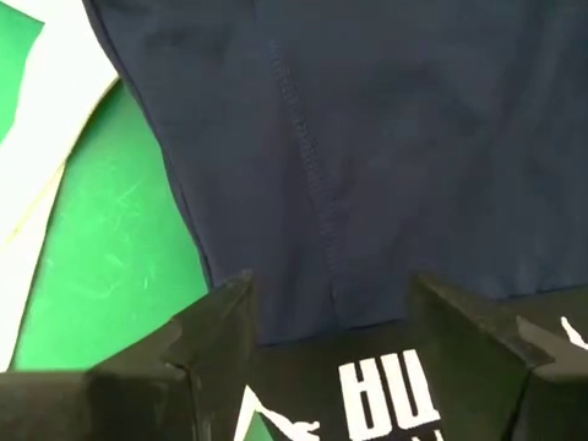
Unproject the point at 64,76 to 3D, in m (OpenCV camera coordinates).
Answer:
(-0.105, -0.066, 0.182)

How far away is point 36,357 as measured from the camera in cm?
18.0

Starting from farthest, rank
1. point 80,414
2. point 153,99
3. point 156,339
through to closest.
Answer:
point 153,99
point 156,339
point 80,414

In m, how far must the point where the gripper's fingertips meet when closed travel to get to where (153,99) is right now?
0.121

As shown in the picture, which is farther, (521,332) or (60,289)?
(60,289)

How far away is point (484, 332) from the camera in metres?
0.071

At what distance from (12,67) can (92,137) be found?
0.047 meters

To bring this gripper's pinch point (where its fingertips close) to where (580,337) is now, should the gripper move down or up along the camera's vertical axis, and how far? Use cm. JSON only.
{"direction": "down", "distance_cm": 3.4}

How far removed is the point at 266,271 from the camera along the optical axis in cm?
17.0

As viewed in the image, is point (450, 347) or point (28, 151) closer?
point (450, 347)

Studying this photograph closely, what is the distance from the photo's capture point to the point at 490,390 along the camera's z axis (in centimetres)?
7.0

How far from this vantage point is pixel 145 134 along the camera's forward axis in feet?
0.620

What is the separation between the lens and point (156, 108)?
0.567ft

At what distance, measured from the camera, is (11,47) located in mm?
183

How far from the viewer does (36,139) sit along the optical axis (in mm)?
180

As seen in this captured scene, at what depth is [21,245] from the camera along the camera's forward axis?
0.180 meters

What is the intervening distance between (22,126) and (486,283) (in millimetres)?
224

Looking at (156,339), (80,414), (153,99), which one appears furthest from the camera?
(153,99)

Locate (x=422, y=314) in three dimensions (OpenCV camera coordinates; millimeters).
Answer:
(31, 23, 97)

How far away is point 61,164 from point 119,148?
2.6 centimetres

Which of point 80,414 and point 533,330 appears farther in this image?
point 533,330

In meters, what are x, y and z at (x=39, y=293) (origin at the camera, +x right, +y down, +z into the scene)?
(-0.116, 0.033, 0.181)

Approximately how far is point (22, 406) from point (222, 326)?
37 millimetres

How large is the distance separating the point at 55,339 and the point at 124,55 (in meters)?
0.132

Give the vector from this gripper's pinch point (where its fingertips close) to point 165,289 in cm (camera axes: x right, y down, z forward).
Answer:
(-7.2, 1.4, 7.9)

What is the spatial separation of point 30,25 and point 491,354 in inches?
8.89

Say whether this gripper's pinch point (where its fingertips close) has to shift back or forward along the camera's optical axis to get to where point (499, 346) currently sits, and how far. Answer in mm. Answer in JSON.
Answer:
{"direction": "back", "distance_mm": 43}
